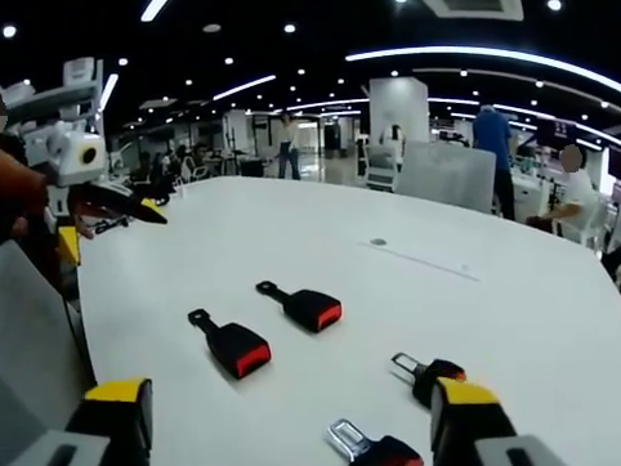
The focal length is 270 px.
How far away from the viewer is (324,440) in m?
0.185

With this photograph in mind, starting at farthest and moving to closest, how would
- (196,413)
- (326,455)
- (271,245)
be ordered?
1. (271,245)
2. (196,413)
3. (326,455)

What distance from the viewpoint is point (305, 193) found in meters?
1.188

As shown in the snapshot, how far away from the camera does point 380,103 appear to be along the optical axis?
16.885 feet

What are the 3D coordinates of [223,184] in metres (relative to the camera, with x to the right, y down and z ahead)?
(-0.516, -0.300, 1.567)

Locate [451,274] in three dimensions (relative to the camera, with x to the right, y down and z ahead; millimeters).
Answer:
(273, 73, 470)

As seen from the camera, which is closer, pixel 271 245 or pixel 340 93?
pixel 271 245

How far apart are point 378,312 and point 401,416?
0.574 ft

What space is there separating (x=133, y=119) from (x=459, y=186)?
6.693 m

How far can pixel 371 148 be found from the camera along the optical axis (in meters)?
3.151

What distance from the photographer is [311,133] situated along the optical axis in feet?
19.619

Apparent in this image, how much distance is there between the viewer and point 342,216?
0.828 meters

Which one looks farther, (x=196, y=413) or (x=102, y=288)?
(x=102, y=288)

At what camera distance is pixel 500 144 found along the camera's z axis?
1.978 metres

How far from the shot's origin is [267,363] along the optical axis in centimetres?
27.8

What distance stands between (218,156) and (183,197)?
4.923m

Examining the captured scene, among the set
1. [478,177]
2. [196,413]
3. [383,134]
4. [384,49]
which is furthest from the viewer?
[383,134]

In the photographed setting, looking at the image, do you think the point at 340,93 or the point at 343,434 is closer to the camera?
the point at 343,434

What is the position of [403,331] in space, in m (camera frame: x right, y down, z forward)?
(0.126, 0.126, 0.328)

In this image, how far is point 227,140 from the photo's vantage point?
5913mm

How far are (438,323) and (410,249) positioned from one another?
26.7 cm

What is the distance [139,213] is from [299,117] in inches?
245.09

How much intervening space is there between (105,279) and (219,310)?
12.59 inches
